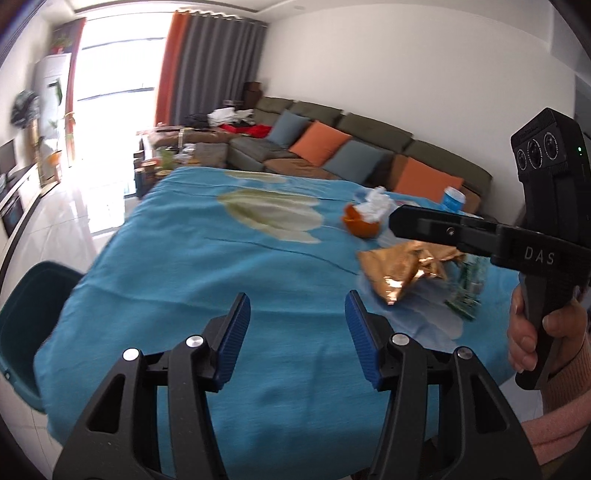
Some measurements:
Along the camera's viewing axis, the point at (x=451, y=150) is 139.1 cm out.
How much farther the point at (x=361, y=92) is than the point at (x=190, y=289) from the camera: 169.1 cm.
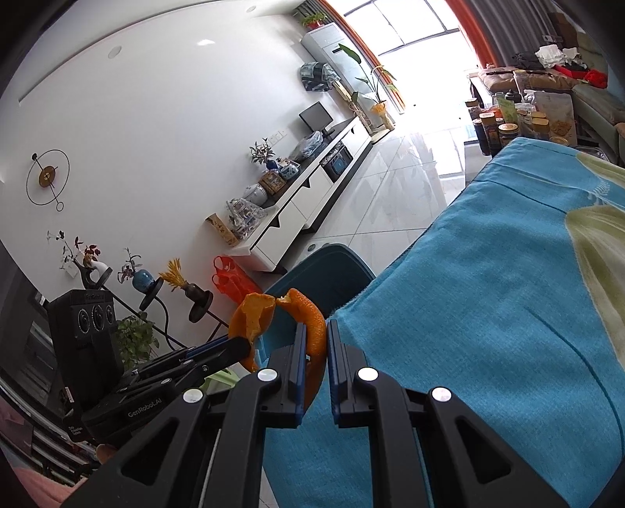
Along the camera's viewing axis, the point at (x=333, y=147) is 203.6 cm out.
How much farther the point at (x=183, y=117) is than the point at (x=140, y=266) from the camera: 24.5 cm.
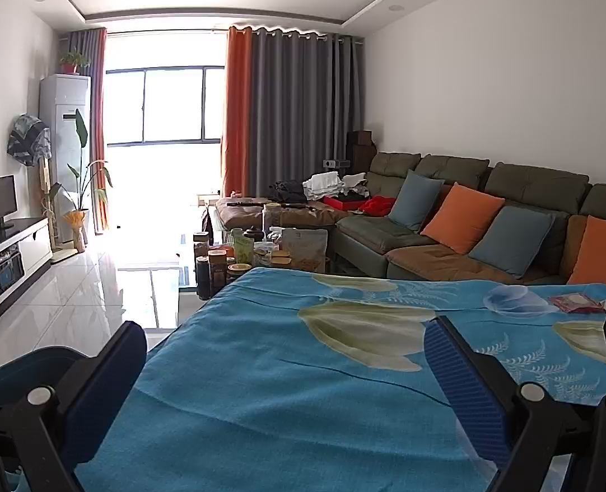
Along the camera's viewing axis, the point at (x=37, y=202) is 245.1 cm out.
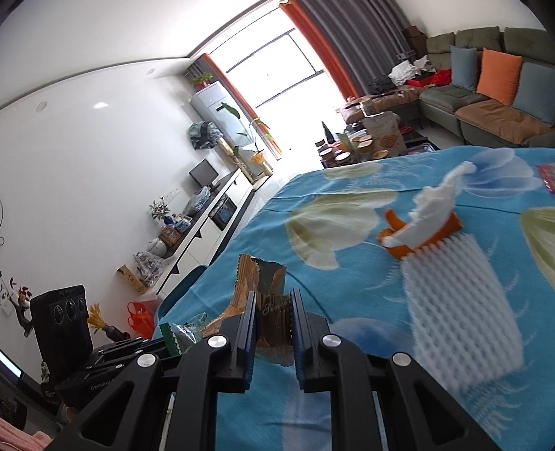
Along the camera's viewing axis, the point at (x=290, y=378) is 15.7 cm out.
